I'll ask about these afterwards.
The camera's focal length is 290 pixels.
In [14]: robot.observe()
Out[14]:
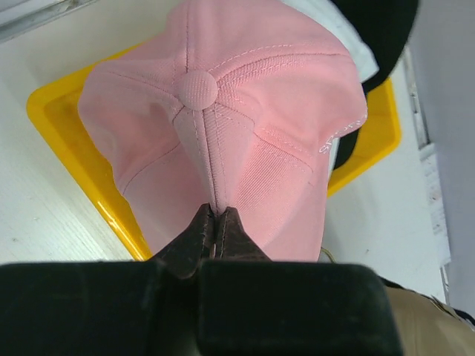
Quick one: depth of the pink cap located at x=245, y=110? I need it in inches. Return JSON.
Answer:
{"answer_in": 5.2}
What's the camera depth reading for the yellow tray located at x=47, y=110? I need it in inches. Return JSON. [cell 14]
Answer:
{"answer_in": 9.0}
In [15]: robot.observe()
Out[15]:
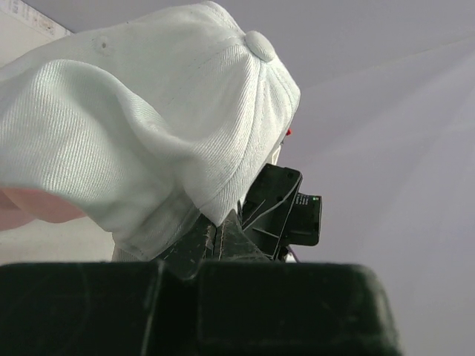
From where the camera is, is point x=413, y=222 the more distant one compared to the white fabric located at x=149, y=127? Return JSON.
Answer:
{"answer": true}
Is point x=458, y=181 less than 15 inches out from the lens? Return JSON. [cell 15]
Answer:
{"answer": false}
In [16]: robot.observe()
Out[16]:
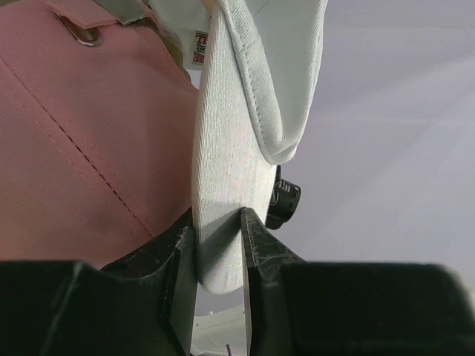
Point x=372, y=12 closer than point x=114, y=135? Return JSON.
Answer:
{"answer": false}
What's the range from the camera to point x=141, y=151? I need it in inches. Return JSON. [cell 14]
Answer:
{"answer_in": 5.9}
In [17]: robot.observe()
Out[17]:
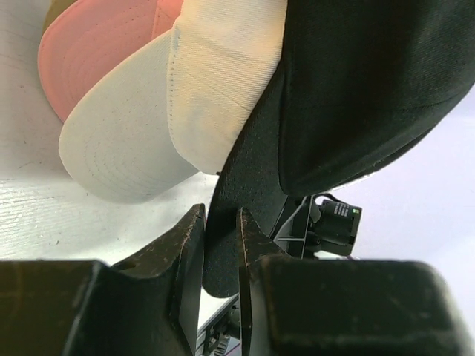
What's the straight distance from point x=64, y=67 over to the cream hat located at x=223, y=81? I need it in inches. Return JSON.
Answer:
{"answer_in": 4.7}
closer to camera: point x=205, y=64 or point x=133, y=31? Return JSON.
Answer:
{"answer": "point x=205, y=64"}
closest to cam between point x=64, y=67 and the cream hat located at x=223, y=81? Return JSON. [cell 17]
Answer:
{"answer": "cream hat located at x=223, y=81"}
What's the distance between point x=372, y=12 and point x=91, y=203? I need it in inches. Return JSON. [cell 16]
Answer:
{"answer_in": 35.7}
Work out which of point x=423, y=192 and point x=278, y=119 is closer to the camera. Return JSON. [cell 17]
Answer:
{"answer": "point x=278, y=119"}
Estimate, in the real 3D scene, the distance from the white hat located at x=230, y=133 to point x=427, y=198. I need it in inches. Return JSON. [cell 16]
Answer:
{"answer_in": 35.0}
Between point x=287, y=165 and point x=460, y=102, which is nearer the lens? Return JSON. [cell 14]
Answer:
{"answer": "point x=287, y=165"}
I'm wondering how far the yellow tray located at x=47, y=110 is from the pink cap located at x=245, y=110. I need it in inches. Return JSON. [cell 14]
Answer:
{"answer_in": 7.2}
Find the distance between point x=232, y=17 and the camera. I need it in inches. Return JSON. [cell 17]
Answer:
{"answer_in": 4.7}
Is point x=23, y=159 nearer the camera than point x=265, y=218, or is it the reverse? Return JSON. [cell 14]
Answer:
{"answer": "point x=265, y=218"}
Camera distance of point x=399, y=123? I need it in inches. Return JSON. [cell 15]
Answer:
{"answer_in": 32.8}
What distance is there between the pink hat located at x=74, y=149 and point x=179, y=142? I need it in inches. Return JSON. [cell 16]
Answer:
{"answer_in": 2.0}
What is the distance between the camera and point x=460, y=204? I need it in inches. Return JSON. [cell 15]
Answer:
{"answer_in": 29.4}
